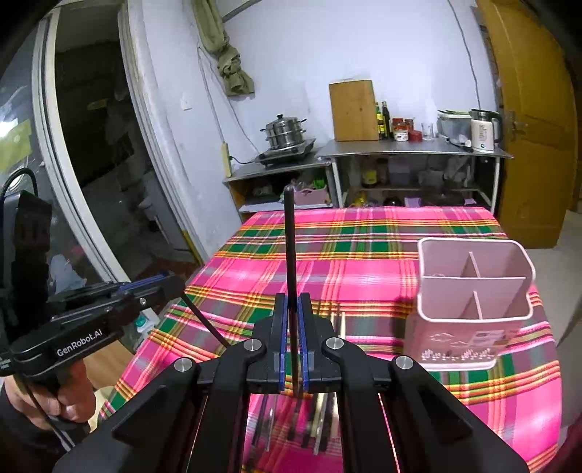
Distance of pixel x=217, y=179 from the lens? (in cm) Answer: Somewhere near 140.4 cm.
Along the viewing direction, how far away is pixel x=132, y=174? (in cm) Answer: Maybe 239.1 cm.
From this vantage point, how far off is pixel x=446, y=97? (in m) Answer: Looks like 0.995 m.
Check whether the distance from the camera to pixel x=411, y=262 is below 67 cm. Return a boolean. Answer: true
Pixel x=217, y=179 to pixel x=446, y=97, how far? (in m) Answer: Close to 1.711 m.
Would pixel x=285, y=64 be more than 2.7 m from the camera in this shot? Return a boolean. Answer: false
